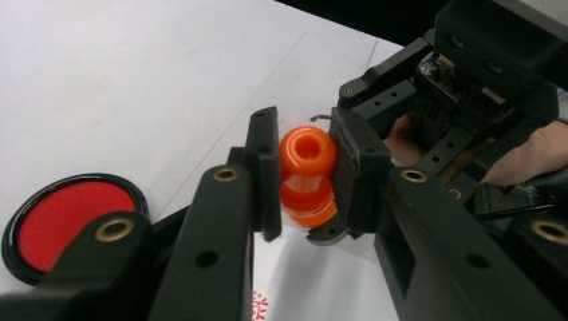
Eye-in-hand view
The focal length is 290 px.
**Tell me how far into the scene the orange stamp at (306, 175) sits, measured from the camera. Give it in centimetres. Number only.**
9.6

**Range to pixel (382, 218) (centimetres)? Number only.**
7.9

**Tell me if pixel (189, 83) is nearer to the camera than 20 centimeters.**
nope

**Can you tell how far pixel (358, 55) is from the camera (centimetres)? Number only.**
37.5

